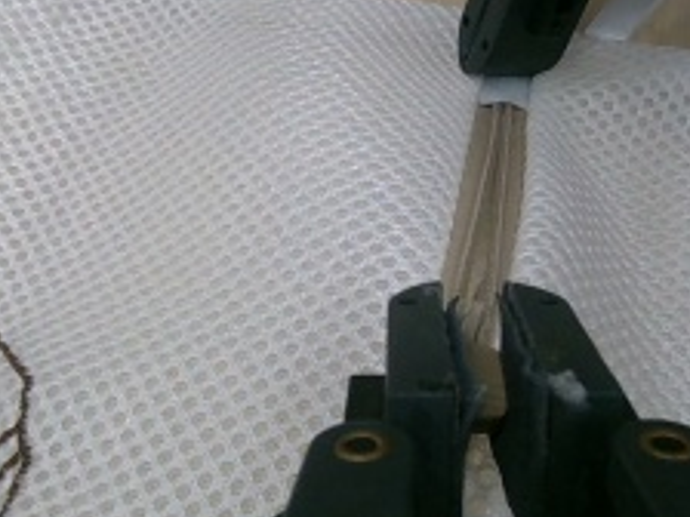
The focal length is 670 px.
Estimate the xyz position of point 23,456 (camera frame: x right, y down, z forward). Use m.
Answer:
(-0.066, 0.041, 0.143)

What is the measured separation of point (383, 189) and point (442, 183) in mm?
15

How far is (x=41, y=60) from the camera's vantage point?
0.193 metres

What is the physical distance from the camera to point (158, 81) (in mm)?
189

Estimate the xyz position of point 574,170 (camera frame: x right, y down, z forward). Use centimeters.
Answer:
(5.8, -2.2, 16.4)

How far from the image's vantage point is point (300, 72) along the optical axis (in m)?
0.185

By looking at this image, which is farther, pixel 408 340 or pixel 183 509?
pixel 183 509

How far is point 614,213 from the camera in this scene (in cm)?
15.7

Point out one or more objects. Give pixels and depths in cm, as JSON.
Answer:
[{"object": "zipper tape", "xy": [491, 213], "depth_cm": 16.1}]

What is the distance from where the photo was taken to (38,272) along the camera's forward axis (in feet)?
0.541

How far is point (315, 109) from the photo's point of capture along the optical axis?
0.179 meters

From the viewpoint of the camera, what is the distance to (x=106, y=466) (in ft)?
0.461

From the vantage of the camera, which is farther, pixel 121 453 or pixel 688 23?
pixel 688 23

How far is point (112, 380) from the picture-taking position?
0.149m

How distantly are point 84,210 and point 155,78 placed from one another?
0.043 metres

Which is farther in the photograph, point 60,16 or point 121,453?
point 60,16

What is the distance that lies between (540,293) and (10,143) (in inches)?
5.73

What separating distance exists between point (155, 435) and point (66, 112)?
0.093m
